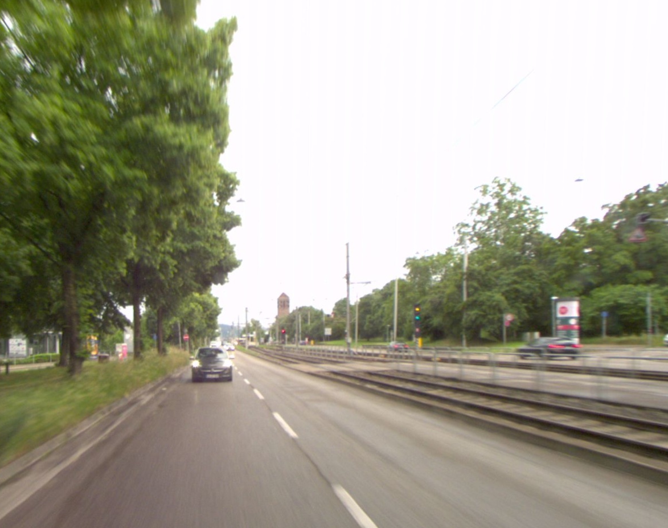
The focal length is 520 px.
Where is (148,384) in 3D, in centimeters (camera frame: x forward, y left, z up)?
(1637, 631, -402)

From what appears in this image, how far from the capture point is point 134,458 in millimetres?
6831

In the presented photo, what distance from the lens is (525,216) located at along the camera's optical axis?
66.1 meters

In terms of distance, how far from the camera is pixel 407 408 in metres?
11.7

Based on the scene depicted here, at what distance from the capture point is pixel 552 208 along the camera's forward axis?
67.9 meters

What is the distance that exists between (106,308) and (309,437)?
29.2m

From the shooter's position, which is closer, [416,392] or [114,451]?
[114,451]

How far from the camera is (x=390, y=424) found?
9.58m

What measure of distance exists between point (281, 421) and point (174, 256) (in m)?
13.2

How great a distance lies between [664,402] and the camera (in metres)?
11.3

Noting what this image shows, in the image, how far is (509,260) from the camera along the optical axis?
6543cm

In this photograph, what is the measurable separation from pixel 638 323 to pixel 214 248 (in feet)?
142

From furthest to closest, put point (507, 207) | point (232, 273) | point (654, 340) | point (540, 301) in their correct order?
point (507, 207) > point (540, 301) > point (654, 340) > point (232, 273)

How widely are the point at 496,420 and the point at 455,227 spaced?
206 feet

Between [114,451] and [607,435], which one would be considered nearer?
[114,451]

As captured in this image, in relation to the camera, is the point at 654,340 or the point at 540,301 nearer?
the point at 654,340

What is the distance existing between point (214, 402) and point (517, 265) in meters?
54.6

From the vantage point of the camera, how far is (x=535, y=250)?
2666 inches

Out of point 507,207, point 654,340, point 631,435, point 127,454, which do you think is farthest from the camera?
point 507,207

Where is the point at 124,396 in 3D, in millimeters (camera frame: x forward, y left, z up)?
(11811, 5218, -3231)

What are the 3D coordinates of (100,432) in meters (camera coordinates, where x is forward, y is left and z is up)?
(8.21, 4.12, -2.92)

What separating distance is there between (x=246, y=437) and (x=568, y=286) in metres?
53.0

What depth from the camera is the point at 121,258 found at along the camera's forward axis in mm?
14348
